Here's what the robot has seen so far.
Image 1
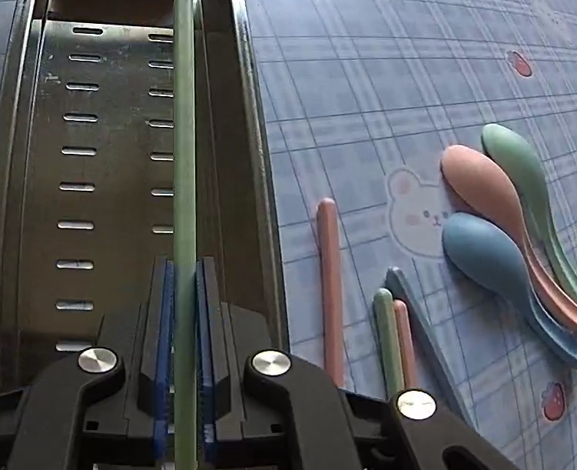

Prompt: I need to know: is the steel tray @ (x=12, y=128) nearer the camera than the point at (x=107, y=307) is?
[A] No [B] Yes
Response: B

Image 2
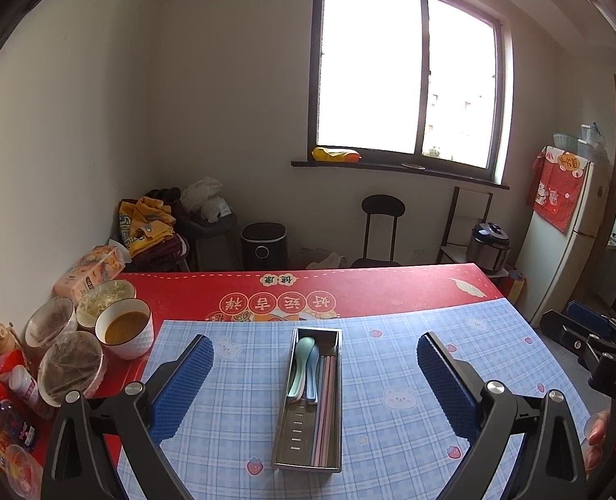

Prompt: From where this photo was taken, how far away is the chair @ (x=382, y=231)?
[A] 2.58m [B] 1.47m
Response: B

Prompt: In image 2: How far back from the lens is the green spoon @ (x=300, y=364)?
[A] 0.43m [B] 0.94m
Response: A

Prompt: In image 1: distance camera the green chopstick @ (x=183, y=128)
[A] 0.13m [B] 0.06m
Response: A

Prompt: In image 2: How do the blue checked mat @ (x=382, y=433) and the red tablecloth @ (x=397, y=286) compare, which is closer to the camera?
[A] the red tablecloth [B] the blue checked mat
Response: B

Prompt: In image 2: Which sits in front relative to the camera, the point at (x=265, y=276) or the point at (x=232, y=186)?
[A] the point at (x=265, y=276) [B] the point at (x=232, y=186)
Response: A

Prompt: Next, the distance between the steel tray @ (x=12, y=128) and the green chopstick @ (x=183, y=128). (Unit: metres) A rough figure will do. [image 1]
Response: 0.06m.

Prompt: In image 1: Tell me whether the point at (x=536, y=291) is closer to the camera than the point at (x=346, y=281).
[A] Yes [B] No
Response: B

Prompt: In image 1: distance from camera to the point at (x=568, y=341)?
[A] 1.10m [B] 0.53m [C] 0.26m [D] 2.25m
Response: C

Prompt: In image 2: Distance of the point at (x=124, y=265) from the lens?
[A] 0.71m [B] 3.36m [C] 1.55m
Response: A

